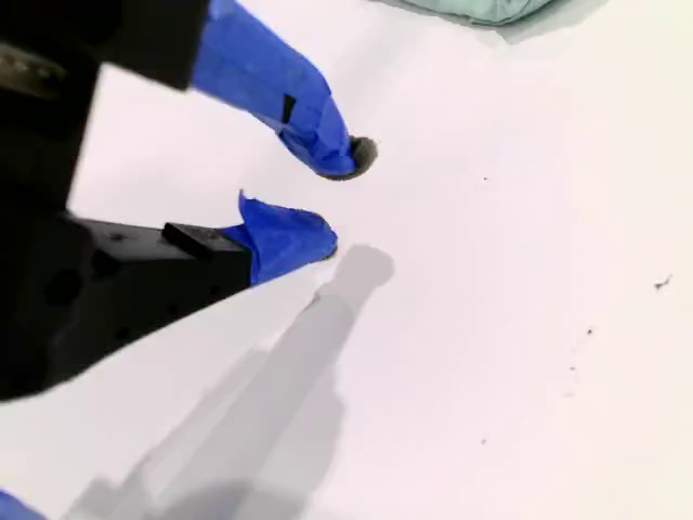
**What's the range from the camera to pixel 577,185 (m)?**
0.155

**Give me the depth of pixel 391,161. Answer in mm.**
192

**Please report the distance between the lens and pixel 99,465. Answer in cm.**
15.2

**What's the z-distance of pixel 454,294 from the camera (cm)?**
14.5

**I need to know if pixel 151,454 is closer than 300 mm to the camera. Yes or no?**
yes

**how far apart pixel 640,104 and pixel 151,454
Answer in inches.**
8.1

